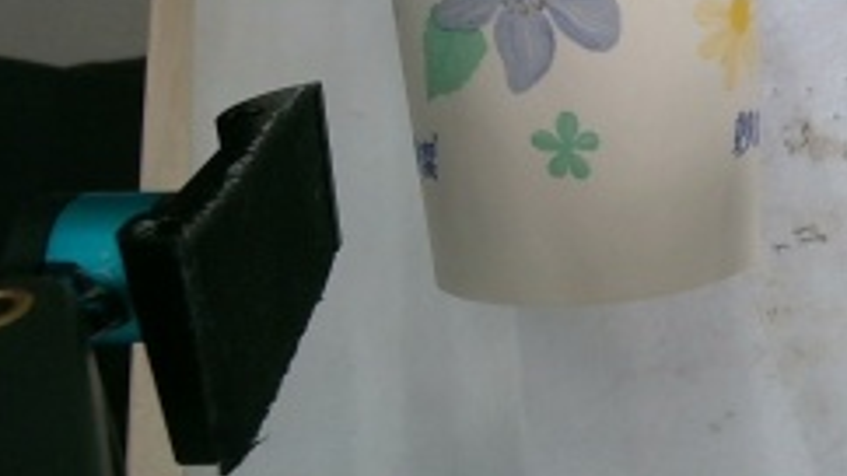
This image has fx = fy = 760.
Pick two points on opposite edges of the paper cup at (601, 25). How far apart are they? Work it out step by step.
Real size ≈ 5.1 cm
Endpoints: (401, 29), (754, 23)
Size in the image = √((754 - 401)² + (29 - 23)²) = 353 px
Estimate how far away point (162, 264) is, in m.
0.072
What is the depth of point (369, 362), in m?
0.181
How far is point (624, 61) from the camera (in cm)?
10.1
